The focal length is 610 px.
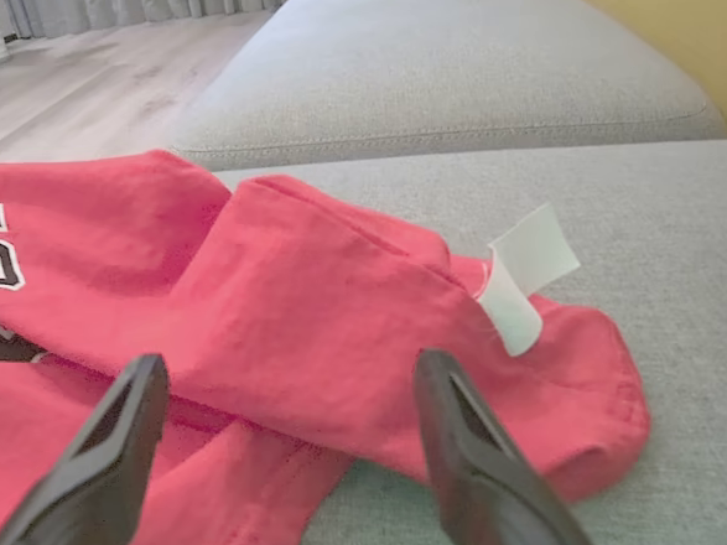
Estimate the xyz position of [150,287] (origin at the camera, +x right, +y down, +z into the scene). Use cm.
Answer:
(-7.9, 0.5, 21.7)

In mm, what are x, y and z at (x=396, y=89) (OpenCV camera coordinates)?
(30, -177, 618)

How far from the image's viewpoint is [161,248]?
222 mm

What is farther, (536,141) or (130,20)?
(130,20)

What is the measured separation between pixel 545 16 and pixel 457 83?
288 mm

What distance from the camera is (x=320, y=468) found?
0.176 metres

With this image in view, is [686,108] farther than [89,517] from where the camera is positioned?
Yes

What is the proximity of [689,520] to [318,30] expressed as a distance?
0.816 m

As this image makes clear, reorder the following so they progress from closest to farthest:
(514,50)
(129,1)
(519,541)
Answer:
1. (519,541)
2. (514,50)
3. (129,1)

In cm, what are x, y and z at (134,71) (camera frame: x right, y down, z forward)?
(-93.9, -82.7, 246.4)

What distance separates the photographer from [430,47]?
0.697 metres

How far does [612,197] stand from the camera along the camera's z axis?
0.332 m

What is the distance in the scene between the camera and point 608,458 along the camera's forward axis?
0.563 ft

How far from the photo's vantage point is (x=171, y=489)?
14.6cm

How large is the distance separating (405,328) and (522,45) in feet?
1.967

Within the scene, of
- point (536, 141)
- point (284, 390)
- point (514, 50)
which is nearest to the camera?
point (284, 390)

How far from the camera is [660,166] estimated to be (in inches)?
14.71

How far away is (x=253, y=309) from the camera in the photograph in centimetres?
17.2

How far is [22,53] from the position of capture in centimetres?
309.6

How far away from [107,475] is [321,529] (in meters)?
0.104

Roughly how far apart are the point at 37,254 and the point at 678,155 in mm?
363

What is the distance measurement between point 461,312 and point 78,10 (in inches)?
157.53

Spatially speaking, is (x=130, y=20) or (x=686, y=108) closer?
(x=686, y=108)
